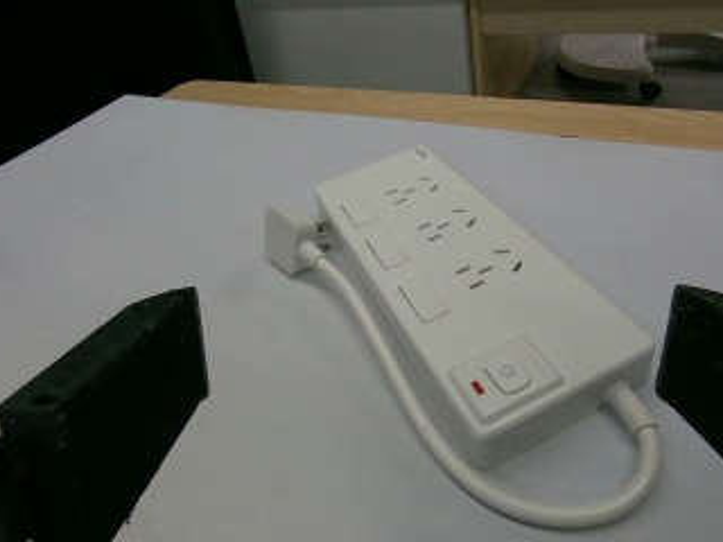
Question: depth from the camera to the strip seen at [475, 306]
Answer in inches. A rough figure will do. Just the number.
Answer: 9

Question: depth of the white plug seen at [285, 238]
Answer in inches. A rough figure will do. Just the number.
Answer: 12

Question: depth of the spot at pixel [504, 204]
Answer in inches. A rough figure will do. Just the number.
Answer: 12

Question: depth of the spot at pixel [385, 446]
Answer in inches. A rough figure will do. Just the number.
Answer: 8

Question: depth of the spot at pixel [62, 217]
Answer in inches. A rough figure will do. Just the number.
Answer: 17

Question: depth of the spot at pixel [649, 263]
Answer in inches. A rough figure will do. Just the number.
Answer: 10

